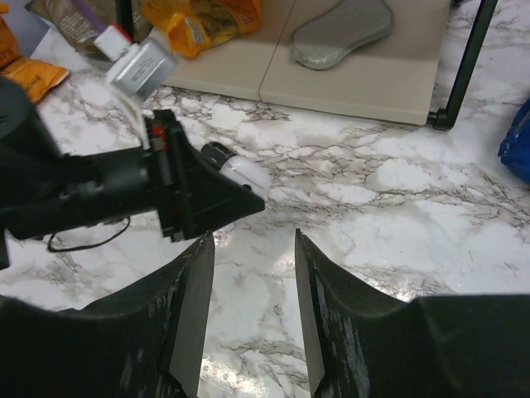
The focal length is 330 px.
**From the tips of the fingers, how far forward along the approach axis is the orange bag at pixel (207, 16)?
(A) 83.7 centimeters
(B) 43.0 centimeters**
(B) 43.0 centimeters

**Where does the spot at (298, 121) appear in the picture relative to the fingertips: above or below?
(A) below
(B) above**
(B) above

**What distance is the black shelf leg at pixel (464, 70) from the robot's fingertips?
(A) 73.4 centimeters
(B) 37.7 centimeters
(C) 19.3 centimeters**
(B) 37.7 centimeters

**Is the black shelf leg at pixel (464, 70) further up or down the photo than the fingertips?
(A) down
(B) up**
(B) up

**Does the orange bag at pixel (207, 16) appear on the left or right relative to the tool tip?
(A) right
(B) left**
(B) left

